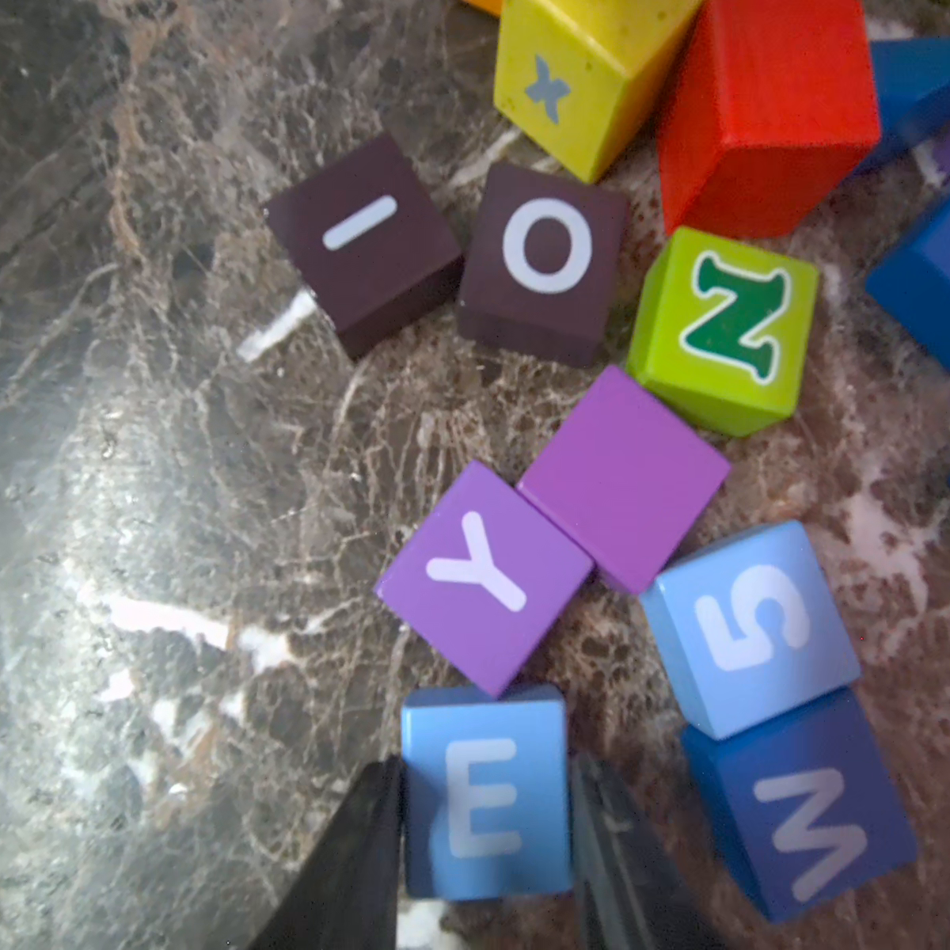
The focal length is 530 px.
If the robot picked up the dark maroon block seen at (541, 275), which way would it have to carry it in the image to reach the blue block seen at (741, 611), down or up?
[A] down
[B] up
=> [A] down
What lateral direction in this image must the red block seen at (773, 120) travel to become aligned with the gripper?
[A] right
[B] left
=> [B] left
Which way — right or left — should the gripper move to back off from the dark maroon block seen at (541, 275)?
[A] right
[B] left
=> [B] left
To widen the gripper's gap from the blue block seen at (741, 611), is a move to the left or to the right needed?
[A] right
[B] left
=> [B] left
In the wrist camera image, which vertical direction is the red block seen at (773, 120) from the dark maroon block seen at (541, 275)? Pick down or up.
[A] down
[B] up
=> [B] up
